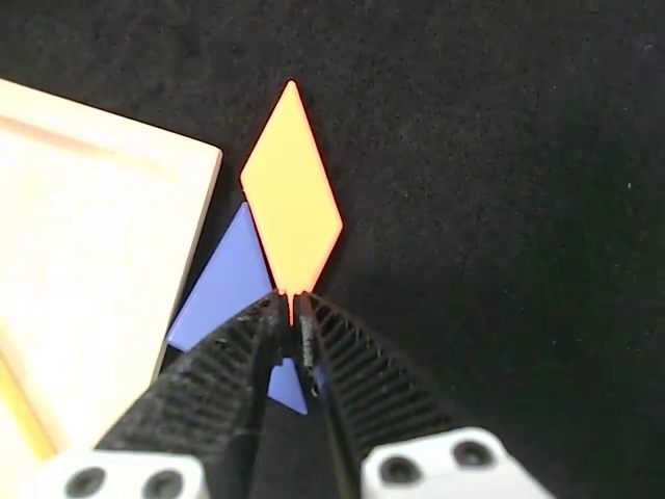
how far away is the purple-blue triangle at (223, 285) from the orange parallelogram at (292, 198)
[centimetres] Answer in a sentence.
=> Taking depth into account, the orange parallelogram at (292, 198) and the purple-blue triangle at (223, 285) are 3.5 centimetres apart.
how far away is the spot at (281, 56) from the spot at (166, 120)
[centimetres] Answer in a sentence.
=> Taking depth into account, the spot at (166, 120) and the spot at (281, 56) are 4.3 centimetres apart.
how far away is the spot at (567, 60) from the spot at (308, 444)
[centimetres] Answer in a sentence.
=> Taking depth into account, the spot at (308, 444) and the spot at (567, 60) are 16.1 centimetres apart.
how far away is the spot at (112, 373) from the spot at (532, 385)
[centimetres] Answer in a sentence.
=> Taking depth into account, the spot at (532, 385) and the spot at (112, 373) are 13.8 centimetres apart.
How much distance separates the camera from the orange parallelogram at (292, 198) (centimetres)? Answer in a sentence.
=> The z-distance from the camera to the orange parallelogram at (292, 198) is 15.0 centimetres.
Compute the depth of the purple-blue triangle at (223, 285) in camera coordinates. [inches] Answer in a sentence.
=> The purple-blue triangle at (223, 285) is at a depth of 5.9 inches.
